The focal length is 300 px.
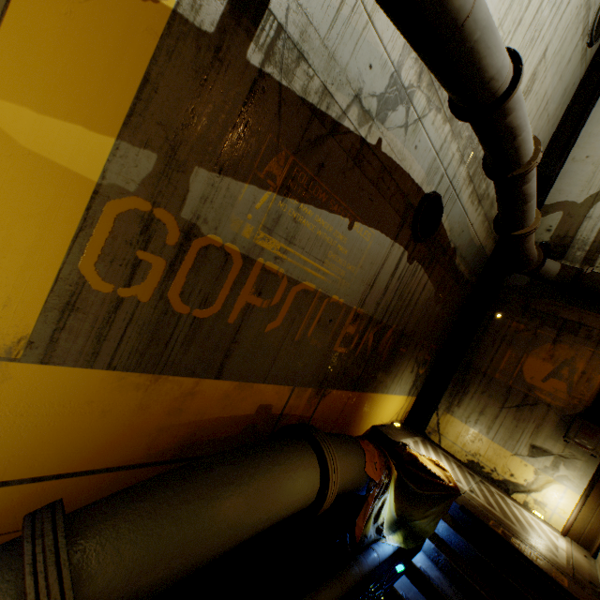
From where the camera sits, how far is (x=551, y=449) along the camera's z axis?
624 centimetres

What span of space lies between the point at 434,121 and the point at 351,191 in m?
1.86

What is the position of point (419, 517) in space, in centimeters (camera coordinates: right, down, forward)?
(215, 392, 540)

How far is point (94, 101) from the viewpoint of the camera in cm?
192

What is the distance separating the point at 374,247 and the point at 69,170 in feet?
11.7

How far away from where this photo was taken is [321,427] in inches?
208

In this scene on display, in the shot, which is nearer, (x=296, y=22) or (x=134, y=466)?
(x=296, y=22)

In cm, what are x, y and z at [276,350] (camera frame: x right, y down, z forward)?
(-30, 64, 382)

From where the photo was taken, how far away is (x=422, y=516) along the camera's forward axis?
213 inches

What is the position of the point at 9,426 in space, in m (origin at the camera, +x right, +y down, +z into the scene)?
(-2.17, 0.94, 2.24)

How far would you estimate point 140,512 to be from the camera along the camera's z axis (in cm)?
209

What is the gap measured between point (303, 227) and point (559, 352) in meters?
6.76

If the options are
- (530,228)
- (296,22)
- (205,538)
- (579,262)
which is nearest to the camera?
(205,538)

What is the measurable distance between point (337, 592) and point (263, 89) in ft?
17.6

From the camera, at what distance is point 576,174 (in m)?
7.23

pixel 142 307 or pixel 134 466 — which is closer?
pixel 142 307

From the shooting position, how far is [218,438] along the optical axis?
3.72 meters

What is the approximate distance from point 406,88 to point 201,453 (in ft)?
16.7

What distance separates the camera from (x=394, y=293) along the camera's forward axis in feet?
17.3

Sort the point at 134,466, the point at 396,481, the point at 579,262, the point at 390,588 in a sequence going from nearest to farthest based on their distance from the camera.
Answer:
the point at 134,466 → the point at 390,588 → the point at 396,481 → the point at 579,262

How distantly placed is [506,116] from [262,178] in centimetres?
260

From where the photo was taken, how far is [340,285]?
4.21 m

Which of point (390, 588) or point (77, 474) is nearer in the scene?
point (77, 474)
